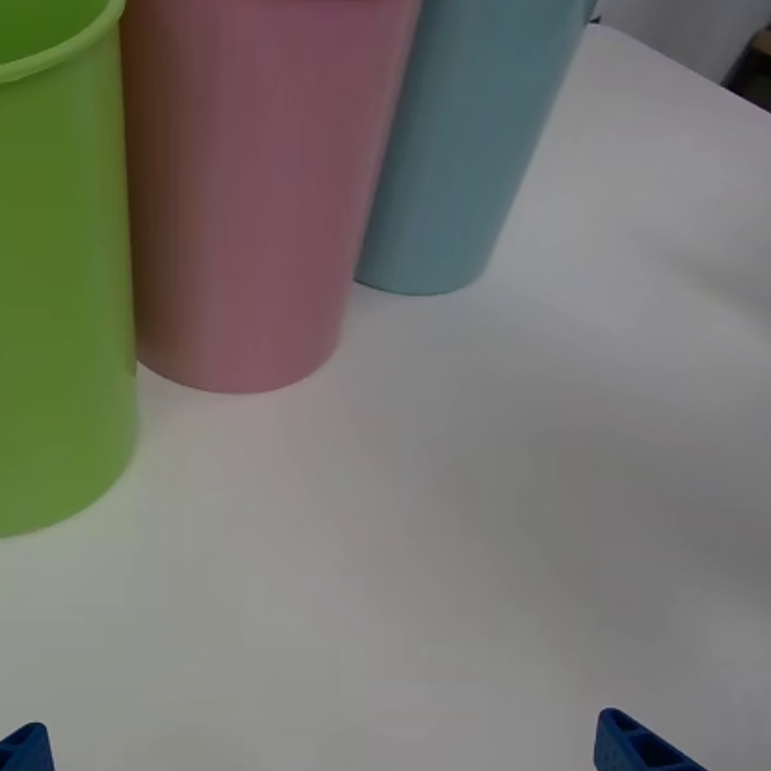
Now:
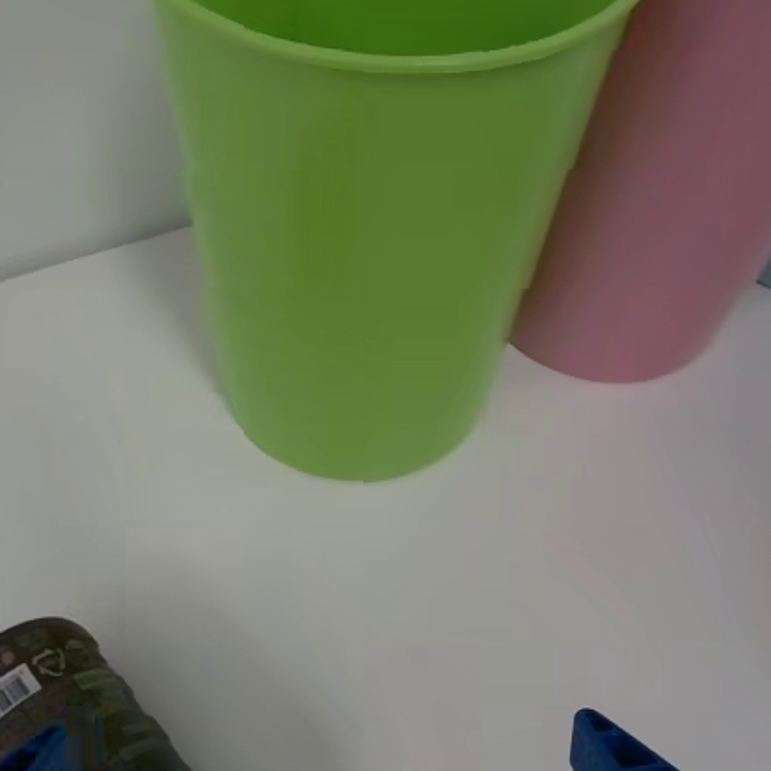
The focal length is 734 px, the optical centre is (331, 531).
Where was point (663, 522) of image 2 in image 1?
[325, 505]
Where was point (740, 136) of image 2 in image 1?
[274, 152]
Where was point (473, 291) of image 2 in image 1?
[57, 316]
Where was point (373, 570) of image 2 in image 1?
[51, 617]
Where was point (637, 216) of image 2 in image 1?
[219, 234]
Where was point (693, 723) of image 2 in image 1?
[382, 676]
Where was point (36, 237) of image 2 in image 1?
out of view
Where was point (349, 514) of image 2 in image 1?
[16, 568]
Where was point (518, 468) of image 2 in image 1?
[183, 486]
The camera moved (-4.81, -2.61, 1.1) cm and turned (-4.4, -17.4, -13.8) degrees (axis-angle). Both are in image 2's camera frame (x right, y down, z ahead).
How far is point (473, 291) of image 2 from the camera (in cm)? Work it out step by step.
Match in image 1: (57, 316)
Lens distortion: small
Without the rotation = (57, 316) rotated by (4.4, 17.4, 13.8) degrees = (349, 235)
Parallax in x = 349 - 473 = -124 px
Pixels from centre = 349 - 331 = 18 px
Depth = (focal length × move right - pixels from centre × move ahead) / parallax = (734 × (-4.81) - 18 × 1.1) / (-124) = (-3530.54 - 19.8) / (-124) = -3550.34 / (-124) = 28.6 cm
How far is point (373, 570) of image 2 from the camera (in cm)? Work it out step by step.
Match in image 1: (51, 617)
Lens distortion: small
Without the rotation = (51, 617) rotated by (4.4, 17.4, 13.8) degrees = (280, 518)
Parallax in x = 280 - 373 = -93 px
Pixels from centre = 280 - 331 = -51 px
Depth = (focal length × move right - pixels from centre × move ahead) / parallax = (734 × (-4.81) - (-51) × 1.1) / (-93) = (-3530.54 - (-56.1)) / (-93) = -3474.44 / (-93) = 37.4 cm
